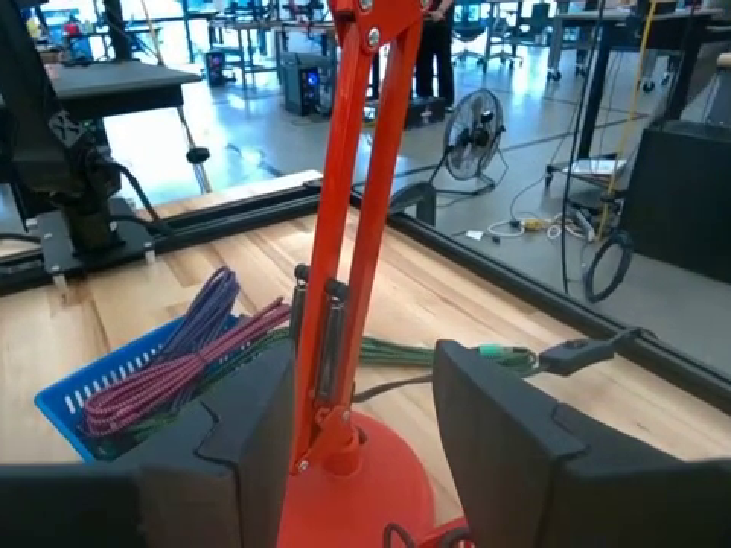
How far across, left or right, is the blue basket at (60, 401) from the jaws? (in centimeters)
My estimate is 19.8 centimeters to the left.
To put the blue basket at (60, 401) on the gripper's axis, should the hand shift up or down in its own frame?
Shift down.
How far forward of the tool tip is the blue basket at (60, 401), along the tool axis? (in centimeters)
About 20.2 centimeters, forward only.
